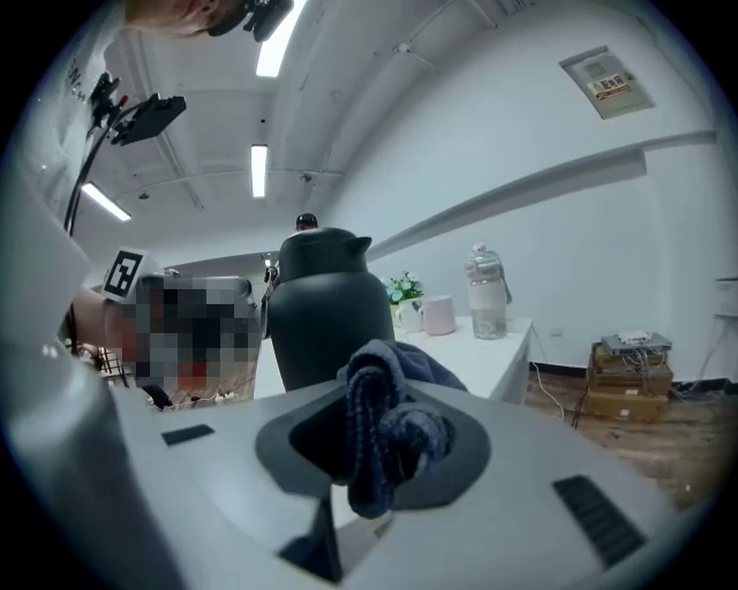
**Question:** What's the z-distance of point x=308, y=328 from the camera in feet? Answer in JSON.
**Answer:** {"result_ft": 0.4}

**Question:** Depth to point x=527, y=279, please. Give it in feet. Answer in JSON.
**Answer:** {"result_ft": 3.6}

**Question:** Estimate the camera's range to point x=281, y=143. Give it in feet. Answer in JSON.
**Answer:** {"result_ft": 6.9}

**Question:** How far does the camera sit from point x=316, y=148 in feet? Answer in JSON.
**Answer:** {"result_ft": 7.9}

